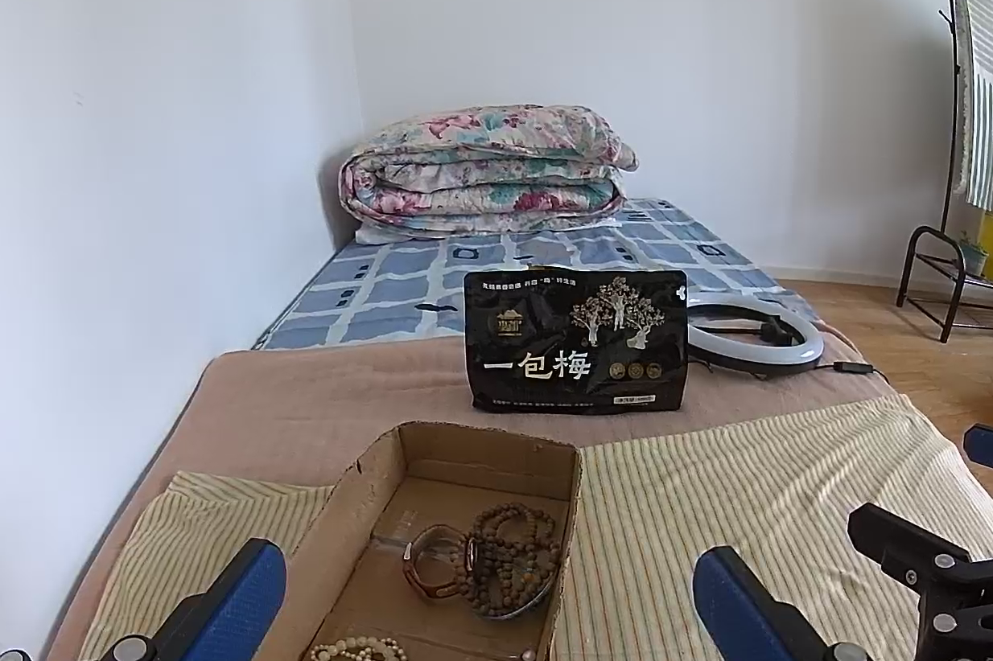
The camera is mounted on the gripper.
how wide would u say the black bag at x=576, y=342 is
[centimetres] roughly 15.1 centimetres
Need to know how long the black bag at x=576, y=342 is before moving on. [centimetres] Around 23.5 centimetres, longest side.
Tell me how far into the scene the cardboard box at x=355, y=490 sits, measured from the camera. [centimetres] Maybe 38.3 centimetres.
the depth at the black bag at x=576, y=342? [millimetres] I'd say 510 millimetres.
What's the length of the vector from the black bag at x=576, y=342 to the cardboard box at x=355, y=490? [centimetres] approx 27.2 centimetres
